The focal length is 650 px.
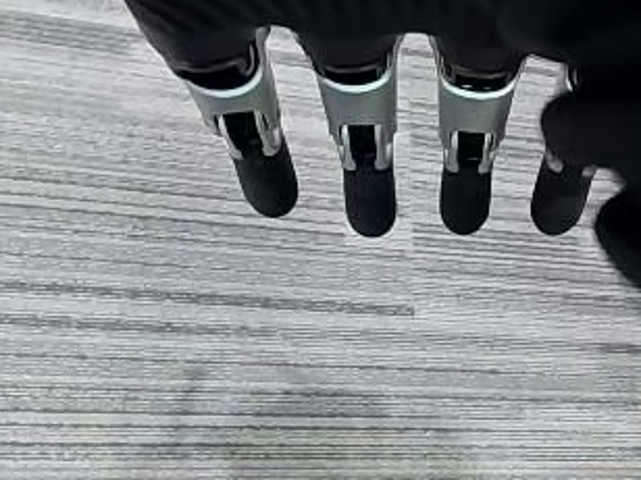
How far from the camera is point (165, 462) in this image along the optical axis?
1.769ft

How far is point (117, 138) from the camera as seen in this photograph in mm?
662

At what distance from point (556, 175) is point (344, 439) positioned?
43.4 cm

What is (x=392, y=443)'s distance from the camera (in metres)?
0.564

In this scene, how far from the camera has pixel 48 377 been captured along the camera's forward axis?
22.06 inches

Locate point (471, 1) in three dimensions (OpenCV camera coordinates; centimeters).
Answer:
(1.8, -2.8, 8.2)

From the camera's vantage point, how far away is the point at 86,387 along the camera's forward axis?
560 mm

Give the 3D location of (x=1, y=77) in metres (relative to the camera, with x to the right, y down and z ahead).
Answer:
(-0.287, -0.141, 0.676)

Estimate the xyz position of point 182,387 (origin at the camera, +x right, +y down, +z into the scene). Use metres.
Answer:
(-0.119, 0.128, 0.567)

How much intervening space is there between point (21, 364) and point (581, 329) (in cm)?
51.6

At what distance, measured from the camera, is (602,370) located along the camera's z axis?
2.028ft

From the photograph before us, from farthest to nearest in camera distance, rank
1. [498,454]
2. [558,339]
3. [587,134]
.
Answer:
[558,339] → [498,454] → [587,134]

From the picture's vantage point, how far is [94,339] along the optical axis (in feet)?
1.894

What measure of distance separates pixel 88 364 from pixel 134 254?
0.348ft

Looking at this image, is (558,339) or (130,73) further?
(130,73)

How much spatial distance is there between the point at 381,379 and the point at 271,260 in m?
0.152

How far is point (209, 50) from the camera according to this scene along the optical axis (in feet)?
0.409

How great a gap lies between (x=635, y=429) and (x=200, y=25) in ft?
2.056

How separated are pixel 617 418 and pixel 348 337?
28.0cm

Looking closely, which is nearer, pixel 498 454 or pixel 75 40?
pixel 498 454

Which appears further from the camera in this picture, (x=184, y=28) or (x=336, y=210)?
(x=336, y=210)

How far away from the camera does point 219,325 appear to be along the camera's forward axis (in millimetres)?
594

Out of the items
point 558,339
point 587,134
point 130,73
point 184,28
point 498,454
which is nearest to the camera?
point 587,134
